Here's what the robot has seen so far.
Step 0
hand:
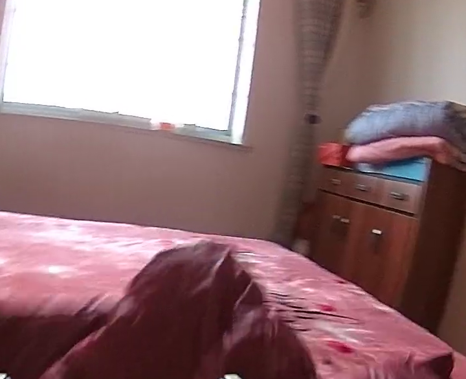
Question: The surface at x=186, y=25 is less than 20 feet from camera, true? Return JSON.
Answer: {"result": true}

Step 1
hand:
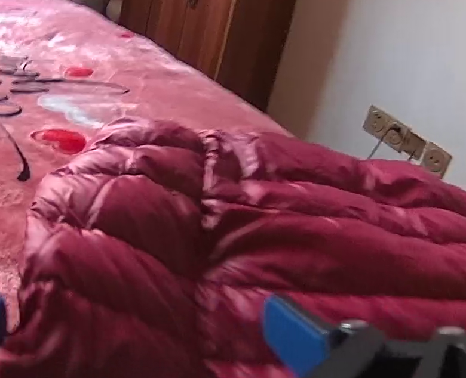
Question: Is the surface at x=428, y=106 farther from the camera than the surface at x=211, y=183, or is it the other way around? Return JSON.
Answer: {"result": "surface at x=428, y=106"}

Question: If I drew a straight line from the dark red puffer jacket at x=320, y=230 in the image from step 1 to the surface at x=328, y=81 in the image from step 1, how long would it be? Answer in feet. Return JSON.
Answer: {"result_ft": 4.6}

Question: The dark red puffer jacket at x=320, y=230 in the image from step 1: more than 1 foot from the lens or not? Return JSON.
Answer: {"result": false}

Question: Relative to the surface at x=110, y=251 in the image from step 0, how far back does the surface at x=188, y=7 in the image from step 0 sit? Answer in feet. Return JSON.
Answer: {"result_ft": 4.6}

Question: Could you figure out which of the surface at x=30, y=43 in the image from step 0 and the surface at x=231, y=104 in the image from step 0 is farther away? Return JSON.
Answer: {"result": "surface at x=231, y=104 in the image from step 0"}

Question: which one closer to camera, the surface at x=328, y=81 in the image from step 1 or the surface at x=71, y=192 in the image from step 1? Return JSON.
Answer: {"result": "surface at x=71, y=192 in the image from step 1"}

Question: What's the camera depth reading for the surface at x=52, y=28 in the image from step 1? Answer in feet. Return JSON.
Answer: {"result_ft": 2.6}

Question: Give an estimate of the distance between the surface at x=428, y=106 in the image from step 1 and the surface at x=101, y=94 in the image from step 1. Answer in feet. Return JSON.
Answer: {"result_ft": 3.5}

